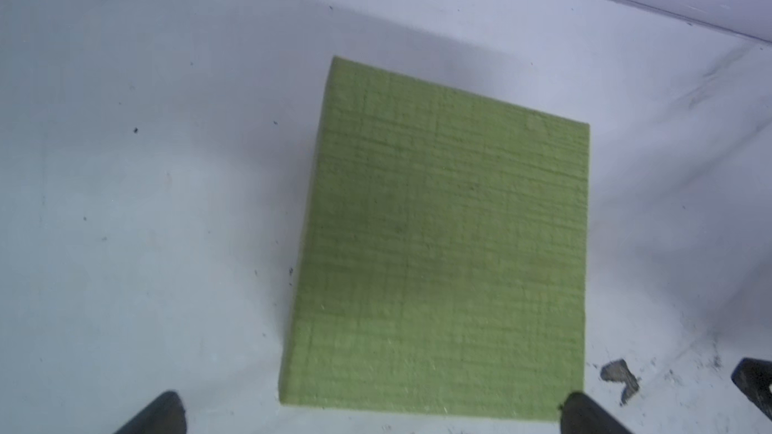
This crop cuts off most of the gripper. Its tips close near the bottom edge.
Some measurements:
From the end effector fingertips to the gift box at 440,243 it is 2.9in.
